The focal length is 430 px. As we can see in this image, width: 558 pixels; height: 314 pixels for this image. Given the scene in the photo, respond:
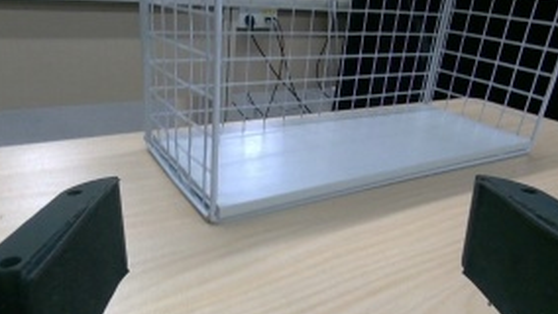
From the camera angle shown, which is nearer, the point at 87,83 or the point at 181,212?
the point at 181,212

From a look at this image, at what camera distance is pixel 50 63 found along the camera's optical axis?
1.38m

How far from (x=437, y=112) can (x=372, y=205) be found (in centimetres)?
29.9

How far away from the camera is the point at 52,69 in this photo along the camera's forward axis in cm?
139.0

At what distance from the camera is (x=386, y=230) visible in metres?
0.31

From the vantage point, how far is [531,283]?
83 millimetres

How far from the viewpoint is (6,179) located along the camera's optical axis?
0.33m

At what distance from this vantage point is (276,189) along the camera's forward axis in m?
0.34

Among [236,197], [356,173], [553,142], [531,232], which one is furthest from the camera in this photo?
[553,142]

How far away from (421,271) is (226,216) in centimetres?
13.5

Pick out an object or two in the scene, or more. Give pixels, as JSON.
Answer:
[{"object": "wire rack", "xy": [336, 69]}]

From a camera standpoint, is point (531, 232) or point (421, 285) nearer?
point (531, 232)

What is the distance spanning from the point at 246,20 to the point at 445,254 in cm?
150.4

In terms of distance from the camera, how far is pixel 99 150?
39.7cm

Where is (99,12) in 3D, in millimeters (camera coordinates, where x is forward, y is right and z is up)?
(1401, -599, 480)

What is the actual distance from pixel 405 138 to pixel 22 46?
1.31 metres

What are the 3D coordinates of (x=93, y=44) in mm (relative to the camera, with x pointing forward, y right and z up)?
(1428, -632, 383)

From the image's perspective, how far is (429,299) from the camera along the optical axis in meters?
0.25
